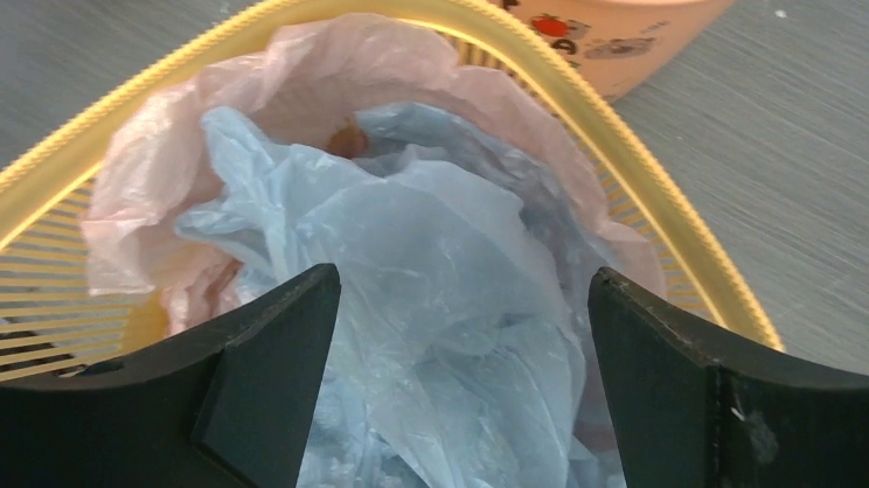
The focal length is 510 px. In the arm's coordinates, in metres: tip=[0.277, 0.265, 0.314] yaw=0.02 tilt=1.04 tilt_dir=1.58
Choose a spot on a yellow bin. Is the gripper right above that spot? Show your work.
Yellow bin: at (26, 330)
Spot straight below the gripper: (458, 280)
Offset right in the picture ≈ -0.169 m
Offset up in the picture ≈ -0.020 m
Picture right, in the arm's axes = (cos(yaw), sin(yaw)) = (cos(0.02), sin(0.02)) = (1.000, 0.020)
Picture up, in the arm's axes = (-sin(yaw), cos(yaw)) = (-0.020, 1.000)
Move = offset right × picture right + offset up × picture up = -0.169 × (1.000, 0.020) + (-0.020) × (-0.020, 1.000) = (-0.169, -0.023) m
Target = tip + move = (0.277, 0.265) + (-0.169, -0.023) = (0.108, 0.242) m
Length of the move = √((-0.169)² + (-0.023)²) = 0.171 m
Lined up (within 0.02 m)? 0.171 ≥ 0.02, so no
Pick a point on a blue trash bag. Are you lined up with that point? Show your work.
Blue trash bag: at (439, 218)
Spot straight below the gripper: (458, 280)
Offset right in the picture ≈ -0.007 m
Offset up in the picture ≈ 0.021 m
Picture right, in the arm's axes = (cos(yaw), sin(yaw)) = (cos(0.02), sin(0.02)) = (1.000, 0.020)
Picture up, in the arm's axes = (-sin(yaw), cos(yaw)) = (-0.020, 1.000)
Move = offset right × picture right + offset up × picture up = -0.007 × (1.000, 0.020) + 0.021 × (-0.020, 1.000) = (-0.007, 0.021) m
Target = tip + move = (0.277, 0.265) + (-0.007, 0.021) = (0.270, 0.286) m
Length of the move = √((-0.007)² + 0.021²) = 0.022 m
Lined up (within 0.02 m)? 0.022 ≥ 0.02, so no
